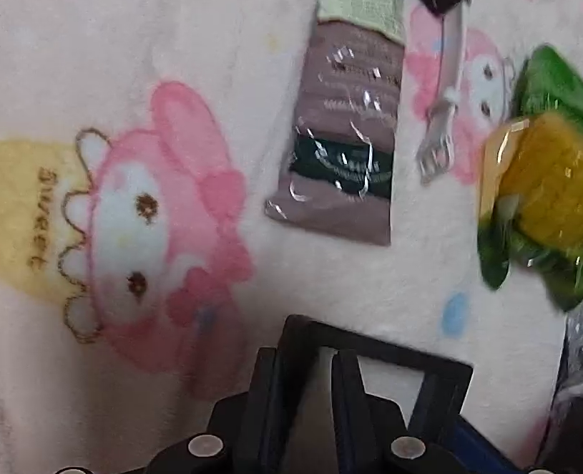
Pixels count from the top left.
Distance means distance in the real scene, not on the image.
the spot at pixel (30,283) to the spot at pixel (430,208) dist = 144 mm
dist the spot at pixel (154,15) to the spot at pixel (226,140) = 51 mm
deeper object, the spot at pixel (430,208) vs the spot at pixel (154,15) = the spot at pixel (430,208)
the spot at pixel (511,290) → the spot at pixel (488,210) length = 38 mm
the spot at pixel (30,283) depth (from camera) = 109 mm
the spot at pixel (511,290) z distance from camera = 182 mm
